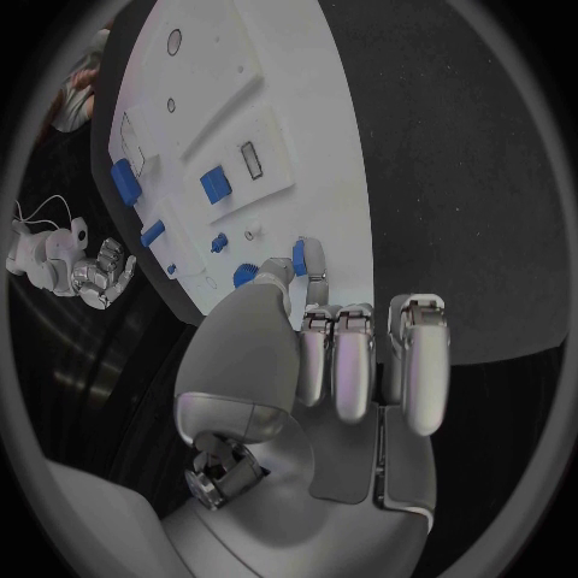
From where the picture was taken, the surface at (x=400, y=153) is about 7.7 cm away.
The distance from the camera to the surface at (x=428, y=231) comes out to 9.6 cm.
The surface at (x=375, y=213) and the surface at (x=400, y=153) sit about 4.1 cm from each other.
